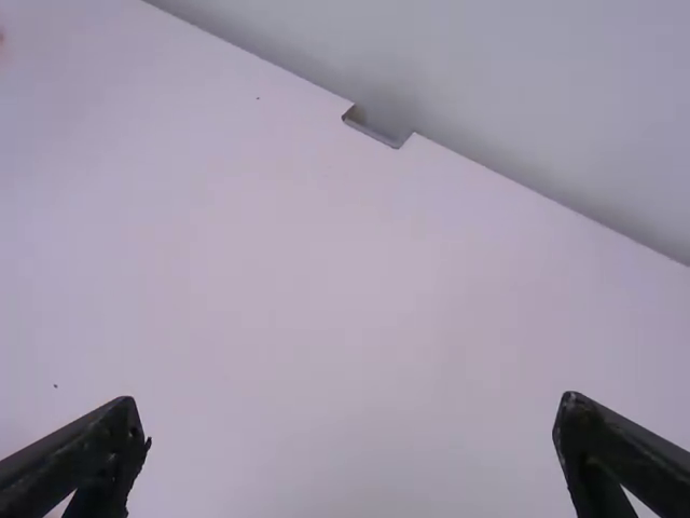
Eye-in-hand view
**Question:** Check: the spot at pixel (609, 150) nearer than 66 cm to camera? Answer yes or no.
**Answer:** yes

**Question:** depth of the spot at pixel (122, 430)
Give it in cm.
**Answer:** around 9 cm

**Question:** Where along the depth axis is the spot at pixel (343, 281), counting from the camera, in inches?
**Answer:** around 12 in

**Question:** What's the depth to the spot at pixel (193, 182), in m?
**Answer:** around 0.35 m

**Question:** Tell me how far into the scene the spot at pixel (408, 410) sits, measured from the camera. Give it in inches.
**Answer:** around 10 in

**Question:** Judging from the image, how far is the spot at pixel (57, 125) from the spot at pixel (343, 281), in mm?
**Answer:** around 291 mm

